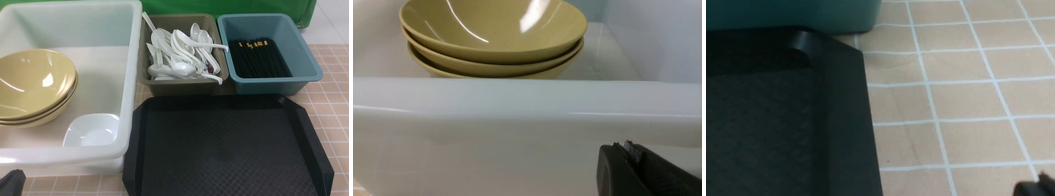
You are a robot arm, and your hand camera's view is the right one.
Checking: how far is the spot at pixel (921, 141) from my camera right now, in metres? Close to 0.323 metres.
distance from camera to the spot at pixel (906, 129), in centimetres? The spot at pixel (906, 129) sits about 33.3 centimetres away.
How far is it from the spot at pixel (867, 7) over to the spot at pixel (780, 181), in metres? Around 0.166 metres, point to point.
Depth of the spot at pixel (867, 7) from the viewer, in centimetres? About 40.0 centimetres.
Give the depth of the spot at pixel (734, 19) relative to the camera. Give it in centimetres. Maybe 39.3 centimetres.
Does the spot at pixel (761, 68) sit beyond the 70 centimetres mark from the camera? No
